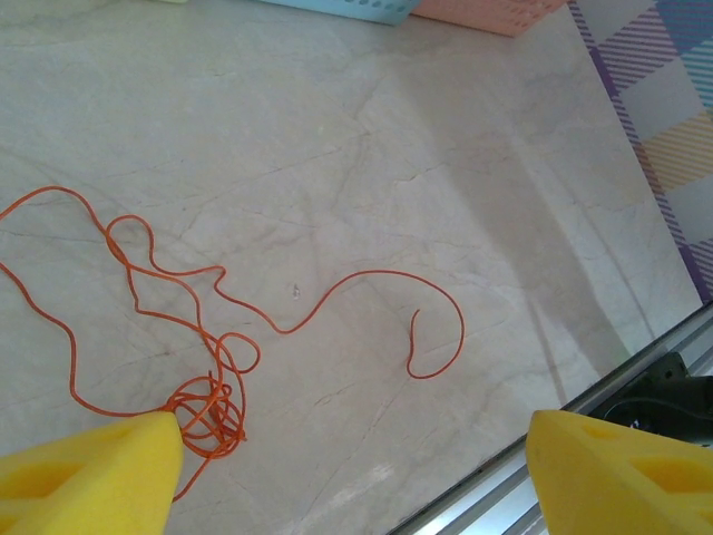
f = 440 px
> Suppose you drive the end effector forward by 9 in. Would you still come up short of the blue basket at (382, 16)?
yes
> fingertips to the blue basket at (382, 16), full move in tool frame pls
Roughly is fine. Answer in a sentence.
The gripper should go 0.03 m right, 0.11 m up and 0.40 m forward.
